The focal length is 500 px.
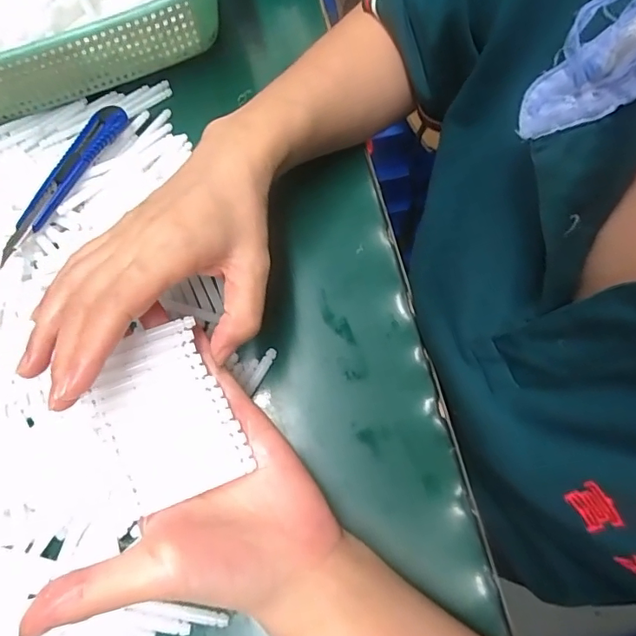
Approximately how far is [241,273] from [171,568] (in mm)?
130

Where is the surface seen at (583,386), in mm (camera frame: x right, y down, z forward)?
(108, 27, 221)

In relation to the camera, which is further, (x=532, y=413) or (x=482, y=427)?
(x=482, y=427)

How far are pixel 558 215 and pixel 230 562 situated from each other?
18.4 cm

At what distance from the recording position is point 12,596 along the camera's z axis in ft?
0.844

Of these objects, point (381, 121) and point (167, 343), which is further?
point (381, 121)

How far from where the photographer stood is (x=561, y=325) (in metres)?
0.212

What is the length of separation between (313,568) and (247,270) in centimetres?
13.6

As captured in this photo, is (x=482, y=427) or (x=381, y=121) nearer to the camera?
(x=482, y=427)

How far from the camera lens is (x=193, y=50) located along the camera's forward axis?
373mm

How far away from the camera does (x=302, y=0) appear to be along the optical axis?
0.509 meters

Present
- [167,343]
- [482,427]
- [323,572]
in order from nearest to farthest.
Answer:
[323,572] → [167,343] → [482,427]

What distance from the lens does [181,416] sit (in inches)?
9.41

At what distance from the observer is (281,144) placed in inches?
10.93

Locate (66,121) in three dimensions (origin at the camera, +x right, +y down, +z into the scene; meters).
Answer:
(-0.196, -0.153, 0.364)

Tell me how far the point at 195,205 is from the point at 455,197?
134 millimetres

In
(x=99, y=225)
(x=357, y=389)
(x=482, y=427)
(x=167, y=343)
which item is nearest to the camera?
(x=167, y=343)

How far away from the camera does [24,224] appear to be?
31.3 cm

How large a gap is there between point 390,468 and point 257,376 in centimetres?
9.2

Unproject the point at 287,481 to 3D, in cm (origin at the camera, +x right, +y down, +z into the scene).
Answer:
(-1.5, 7.4, 23.8)

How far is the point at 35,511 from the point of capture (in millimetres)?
276

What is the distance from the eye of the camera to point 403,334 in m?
0.323

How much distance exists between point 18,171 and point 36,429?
19.4 cm
